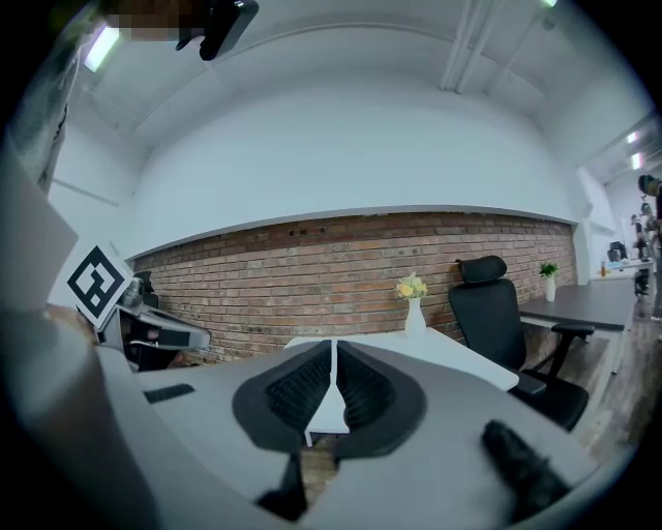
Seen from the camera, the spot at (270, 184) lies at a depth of 0.84 metres.
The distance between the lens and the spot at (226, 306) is 0.94 metres.
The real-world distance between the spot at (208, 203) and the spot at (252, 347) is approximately 1.03 metres.
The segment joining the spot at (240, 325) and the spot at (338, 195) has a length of 1.02 metres.
